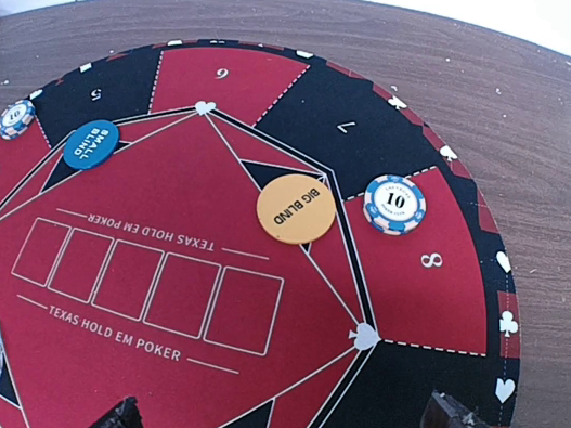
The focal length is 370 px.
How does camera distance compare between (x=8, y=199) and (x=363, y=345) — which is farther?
(x=8, y=199)

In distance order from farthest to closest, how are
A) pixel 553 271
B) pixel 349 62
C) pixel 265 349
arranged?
pixel 349 62, pixel 553 271, pixel 265 349

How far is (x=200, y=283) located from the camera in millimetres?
206

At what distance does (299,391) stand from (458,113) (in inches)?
9.87

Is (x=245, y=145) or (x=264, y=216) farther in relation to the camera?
(x=245, y=145)

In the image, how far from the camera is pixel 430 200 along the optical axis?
23.5 centimetres

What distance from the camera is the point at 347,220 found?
22.7cm

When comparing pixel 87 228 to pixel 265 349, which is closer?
pixel 265 349

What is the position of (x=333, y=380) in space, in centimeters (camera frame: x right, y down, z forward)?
(2.5, 8.8, 17.9)

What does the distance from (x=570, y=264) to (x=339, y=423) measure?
201 millimetres

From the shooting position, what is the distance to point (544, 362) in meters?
0.180

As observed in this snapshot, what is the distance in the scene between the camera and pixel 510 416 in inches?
6.43

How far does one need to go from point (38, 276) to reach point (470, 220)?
0.293 metres

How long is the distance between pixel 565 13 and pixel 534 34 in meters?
0.054

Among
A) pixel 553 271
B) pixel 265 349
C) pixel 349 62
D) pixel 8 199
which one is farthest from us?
pixel 349 62

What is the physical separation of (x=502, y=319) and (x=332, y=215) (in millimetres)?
127

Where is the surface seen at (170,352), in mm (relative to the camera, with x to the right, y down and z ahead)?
(-63, 76, 185)

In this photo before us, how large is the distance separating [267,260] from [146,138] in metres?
0.135

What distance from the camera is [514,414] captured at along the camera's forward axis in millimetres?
166

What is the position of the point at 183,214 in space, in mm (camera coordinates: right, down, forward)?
(-65, 0, 228)

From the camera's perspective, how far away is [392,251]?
21.6 centimetres

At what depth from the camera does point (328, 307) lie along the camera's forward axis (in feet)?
0.654

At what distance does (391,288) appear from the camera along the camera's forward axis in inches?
8.06
